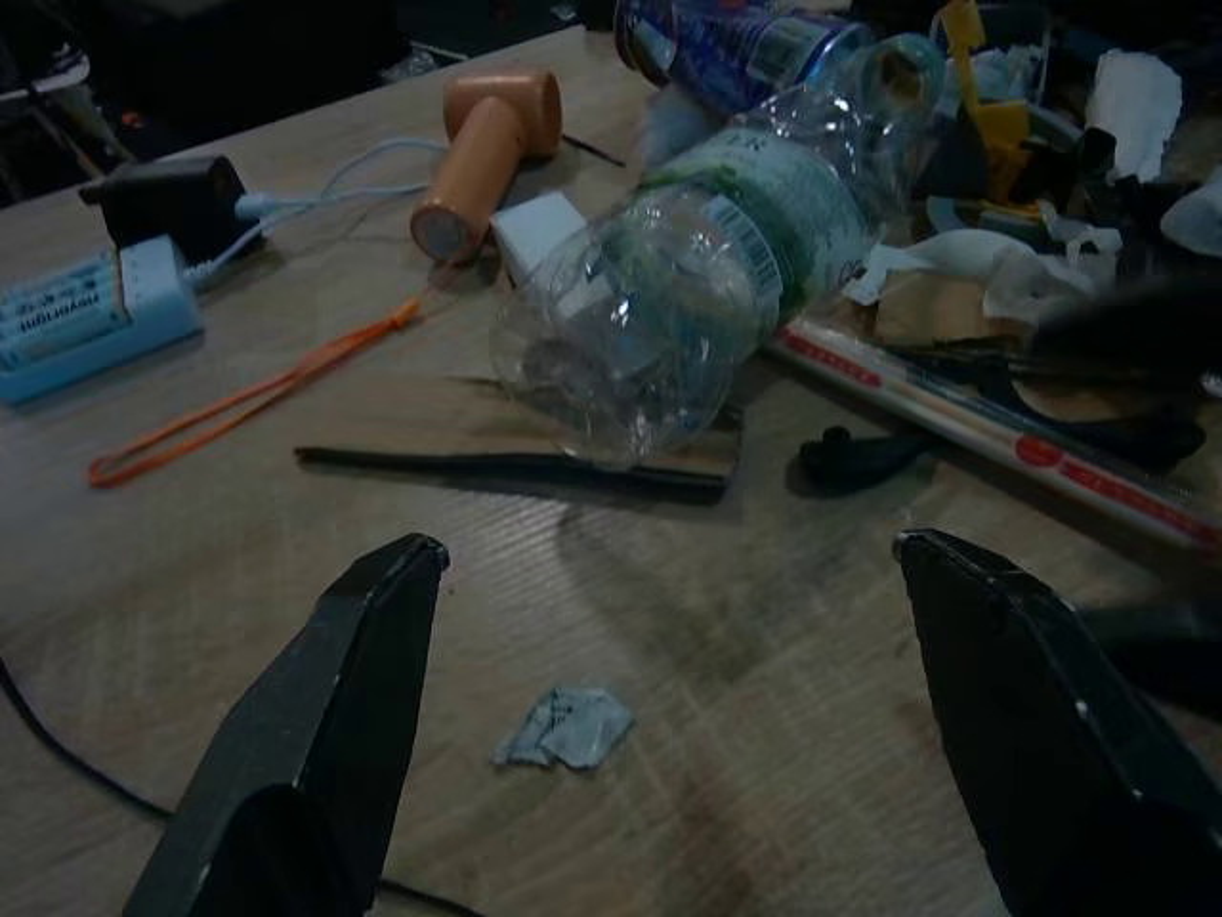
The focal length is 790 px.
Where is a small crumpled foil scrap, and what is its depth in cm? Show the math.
Position in the image: (566, 725)
Opposite edges: (561, 765), (567, 685)
Span in pixels = √((567 - 561)² + (765 - 685)²) = 80 px
True span ≈ 2.2 cm
Depth = focal length × true span / span in pixels = 790 × 2.2 / 80 = 21.7 cm
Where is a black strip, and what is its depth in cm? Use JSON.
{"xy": [518, 467], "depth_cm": 29.0}
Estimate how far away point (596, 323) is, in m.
0.236
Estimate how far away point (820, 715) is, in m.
0.214
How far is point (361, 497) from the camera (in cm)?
28.5
